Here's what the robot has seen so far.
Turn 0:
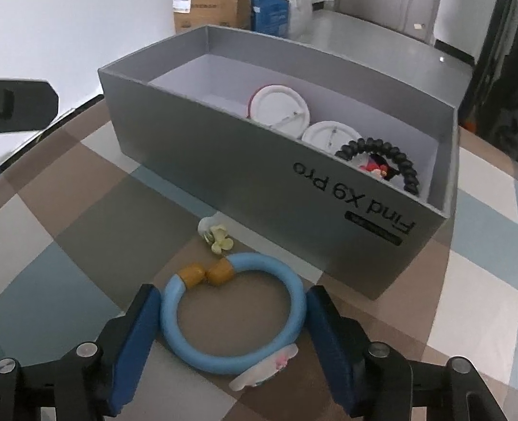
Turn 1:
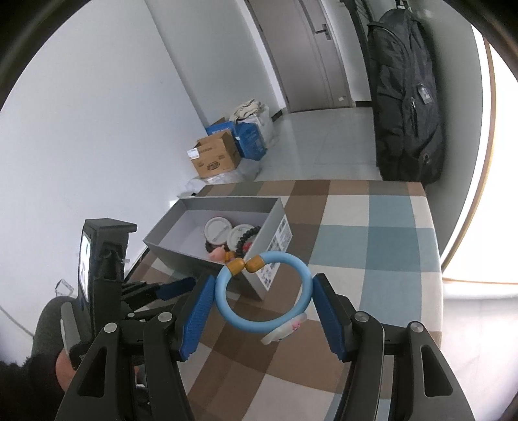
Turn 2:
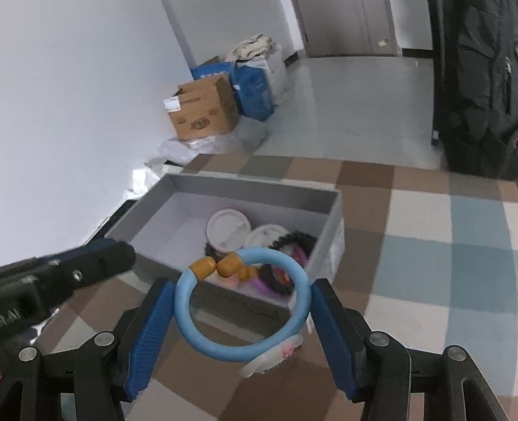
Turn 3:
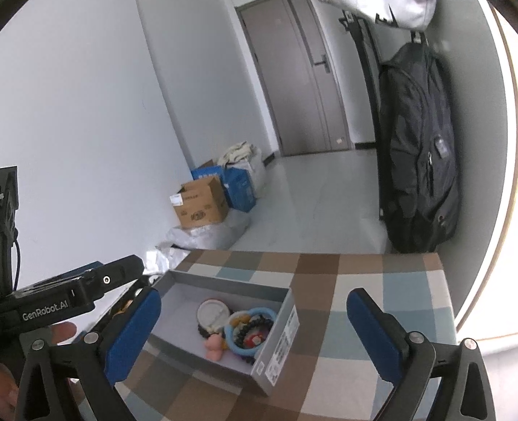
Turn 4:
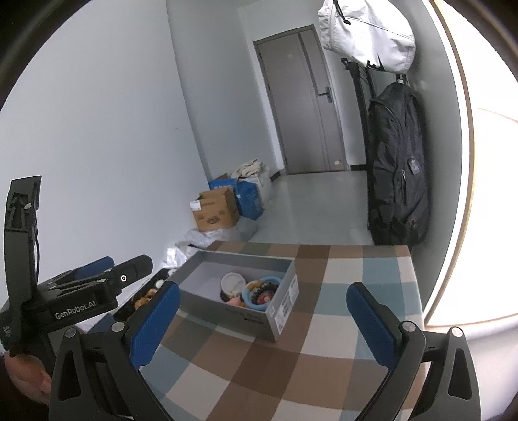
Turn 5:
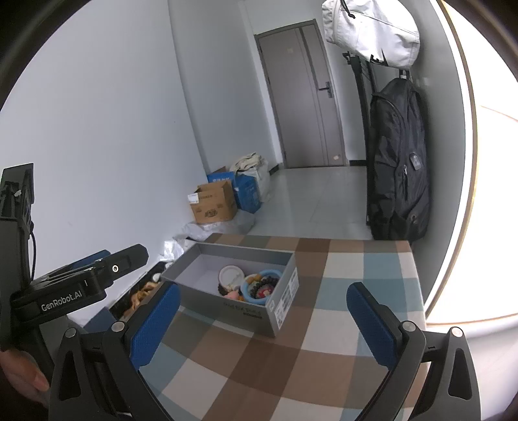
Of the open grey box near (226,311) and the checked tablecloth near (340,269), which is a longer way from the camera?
checked tablecloth

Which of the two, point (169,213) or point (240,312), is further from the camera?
point (169,213)

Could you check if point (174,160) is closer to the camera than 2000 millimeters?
yes

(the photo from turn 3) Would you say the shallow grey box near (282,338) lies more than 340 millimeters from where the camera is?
no

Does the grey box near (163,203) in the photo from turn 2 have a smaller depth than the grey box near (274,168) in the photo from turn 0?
no

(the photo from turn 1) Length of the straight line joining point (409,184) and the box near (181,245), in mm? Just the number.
380

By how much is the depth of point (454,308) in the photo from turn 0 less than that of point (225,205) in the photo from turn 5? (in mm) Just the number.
1094

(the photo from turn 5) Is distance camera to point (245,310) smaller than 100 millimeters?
no

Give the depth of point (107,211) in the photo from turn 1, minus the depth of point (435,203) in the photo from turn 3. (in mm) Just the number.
468

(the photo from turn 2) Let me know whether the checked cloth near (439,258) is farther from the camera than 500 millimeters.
no

